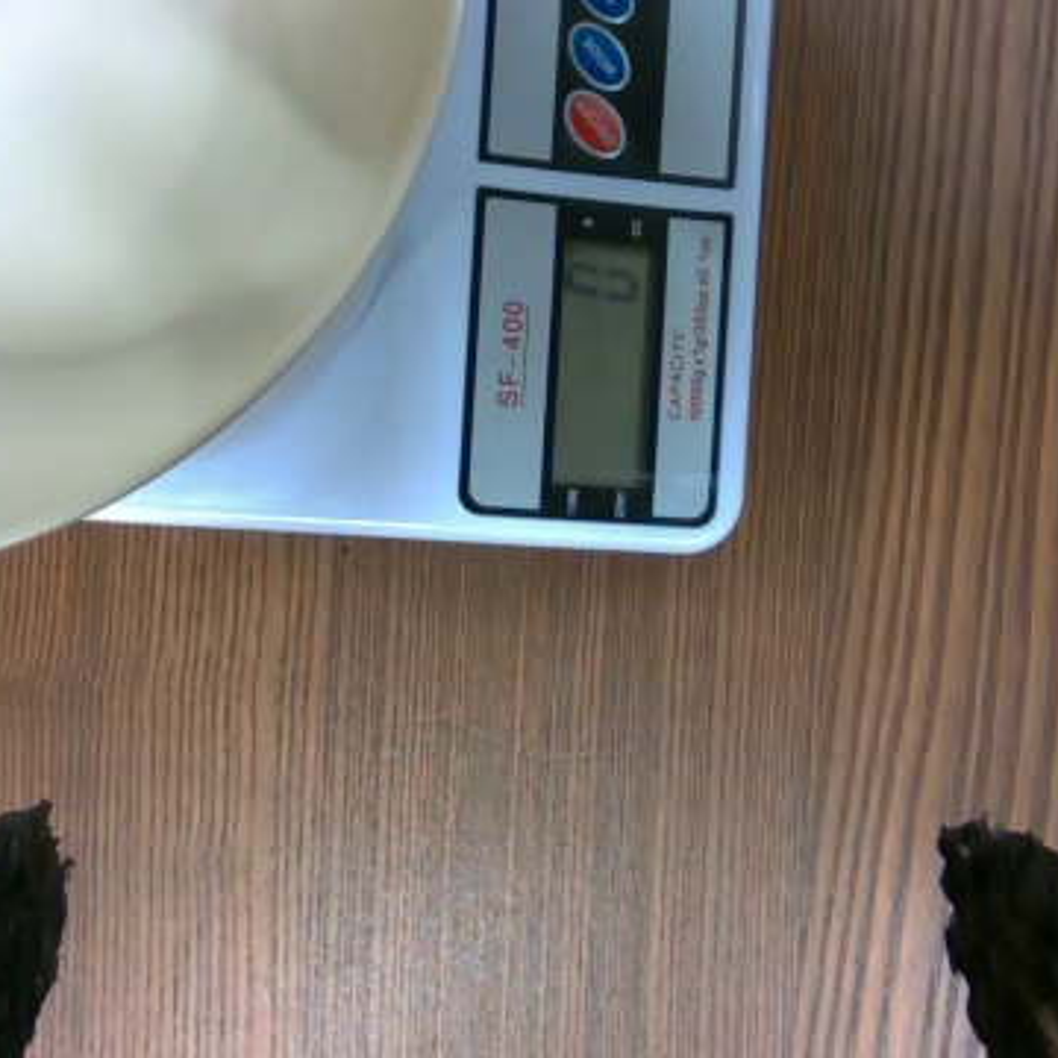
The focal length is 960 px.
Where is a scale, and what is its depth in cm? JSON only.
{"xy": [509, 401], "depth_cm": 20.1}
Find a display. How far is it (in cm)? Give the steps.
Position in the image: (606, 265)
Edge pixels: (598, 486), (607, 242)
Apparent size = sqrt((607 - 598)^2 + (486 - 242)^2) = 244 px
Physical size: about 5.2 cm
Depth = focal length * physical size / apparent size = 960 * 5.2 / 244 = 20.5 cm
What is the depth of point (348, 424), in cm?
19.9
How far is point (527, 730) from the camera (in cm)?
22.4
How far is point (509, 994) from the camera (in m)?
0.226
